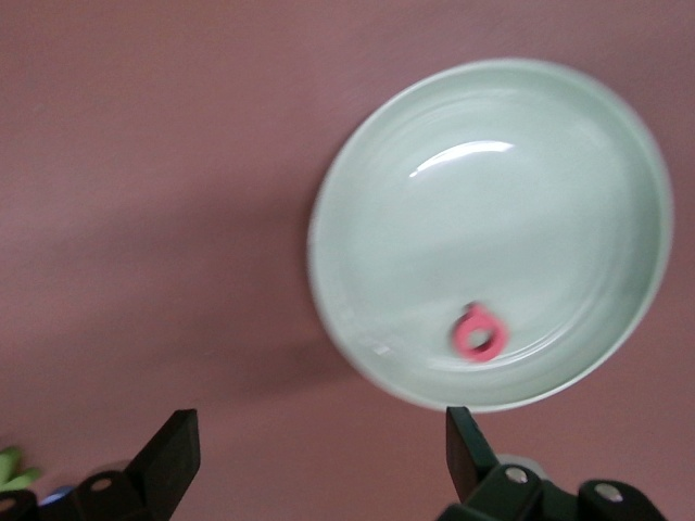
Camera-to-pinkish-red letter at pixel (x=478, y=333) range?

Around 0.265 m.

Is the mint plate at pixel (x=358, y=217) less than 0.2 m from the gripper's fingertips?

Yep.

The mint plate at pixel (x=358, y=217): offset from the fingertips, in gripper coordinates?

0.017 m right, 0.076 m up and 0.092 m forward.

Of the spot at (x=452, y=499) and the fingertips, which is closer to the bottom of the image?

The spot at (x=452, y=499).

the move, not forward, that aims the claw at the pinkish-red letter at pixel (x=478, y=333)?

0.093 m right and 0.003 m up.

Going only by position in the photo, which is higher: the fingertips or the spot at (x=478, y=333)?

The spot at (x=478, y=333).

